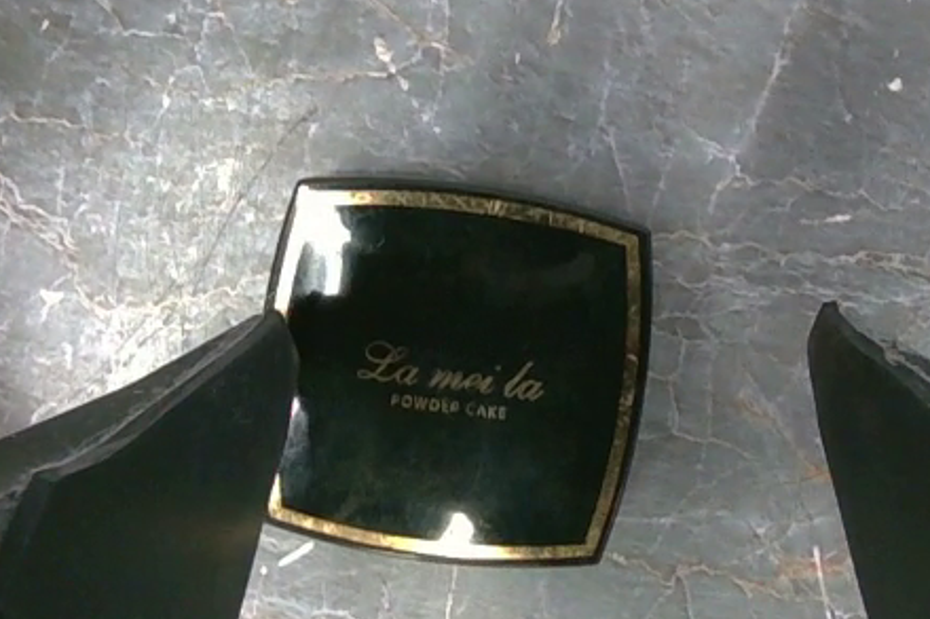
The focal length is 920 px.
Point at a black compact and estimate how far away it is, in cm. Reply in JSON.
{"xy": [461, 298], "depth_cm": 15.5}
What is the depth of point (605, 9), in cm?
17.1
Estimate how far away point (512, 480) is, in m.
0.159
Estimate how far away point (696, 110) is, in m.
0.173
